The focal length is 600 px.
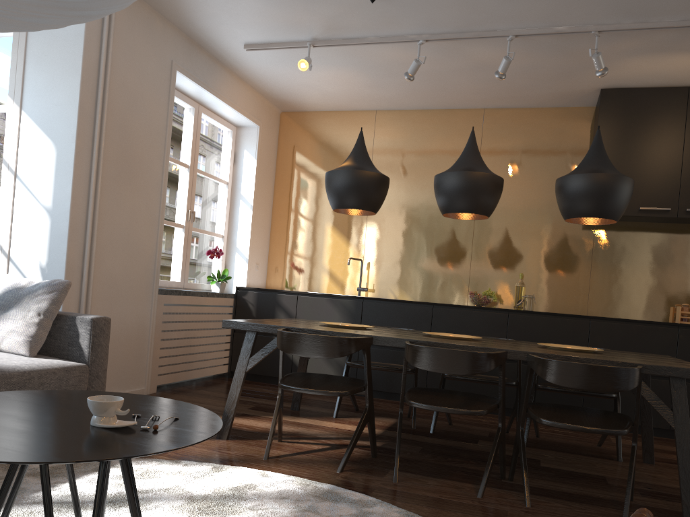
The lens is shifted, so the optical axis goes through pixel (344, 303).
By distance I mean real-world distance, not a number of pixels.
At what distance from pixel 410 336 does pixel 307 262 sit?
310cm

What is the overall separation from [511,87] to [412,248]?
1702 mm

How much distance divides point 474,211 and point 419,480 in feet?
5.04

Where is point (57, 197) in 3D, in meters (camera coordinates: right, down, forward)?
(-1.78, -0.66, 3.70)

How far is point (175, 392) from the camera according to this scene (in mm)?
4719

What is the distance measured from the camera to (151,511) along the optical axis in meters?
2.20

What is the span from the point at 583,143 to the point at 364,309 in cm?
252

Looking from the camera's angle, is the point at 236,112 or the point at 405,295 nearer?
the point at 236,112

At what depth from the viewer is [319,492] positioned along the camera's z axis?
2.59 m

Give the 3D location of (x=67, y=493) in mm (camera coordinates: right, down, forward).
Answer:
(-1079, 739, 2319)

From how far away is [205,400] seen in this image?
14.8 ft

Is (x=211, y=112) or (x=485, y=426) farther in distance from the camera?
(x=211, y=112)

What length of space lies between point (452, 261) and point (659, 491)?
308 cm

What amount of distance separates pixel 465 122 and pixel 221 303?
2.91 m

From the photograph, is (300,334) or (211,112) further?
(211,112)

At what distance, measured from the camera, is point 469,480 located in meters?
3.00

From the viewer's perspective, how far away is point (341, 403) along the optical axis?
4876mm

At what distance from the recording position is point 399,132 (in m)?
5.96

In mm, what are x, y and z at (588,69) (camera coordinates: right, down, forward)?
(1887, -1811, 4616)

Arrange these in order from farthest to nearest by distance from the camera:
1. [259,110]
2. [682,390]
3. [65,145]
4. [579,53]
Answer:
[259,110]
[579,53]
[65,145]
[682,390]

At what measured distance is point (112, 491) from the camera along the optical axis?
238 centimetres

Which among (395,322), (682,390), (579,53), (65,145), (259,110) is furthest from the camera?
(259,110)

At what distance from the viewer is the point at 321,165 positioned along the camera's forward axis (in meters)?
6.20
